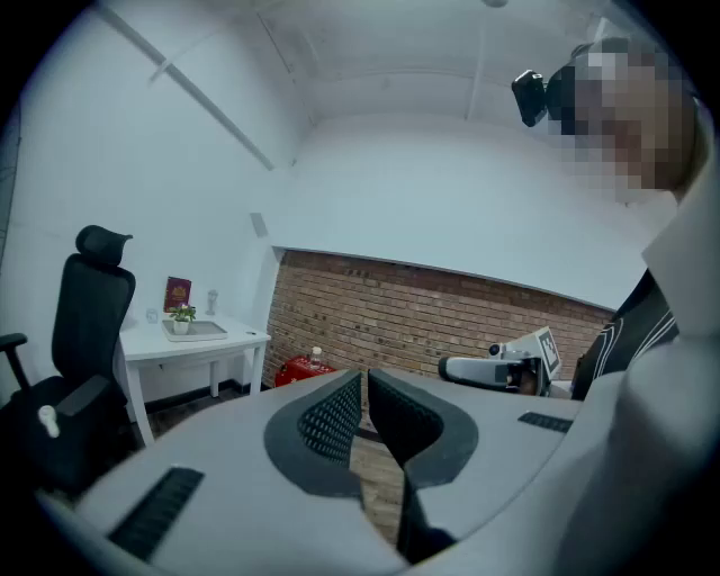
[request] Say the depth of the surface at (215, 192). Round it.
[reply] 0.9 m
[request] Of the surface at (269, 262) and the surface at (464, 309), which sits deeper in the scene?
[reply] The surface at (269, 262)
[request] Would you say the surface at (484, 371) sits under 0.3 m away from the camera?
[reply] Yes
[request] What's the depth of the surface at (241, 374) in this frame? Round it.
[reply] 1.2 m
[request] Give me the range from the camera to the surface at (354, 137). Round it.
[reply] 1.3 m
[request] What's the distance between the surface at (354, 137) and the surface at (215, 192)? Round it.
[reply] 1.3 m
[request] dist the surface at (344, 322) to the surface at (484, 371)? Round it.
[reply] 1.2 m
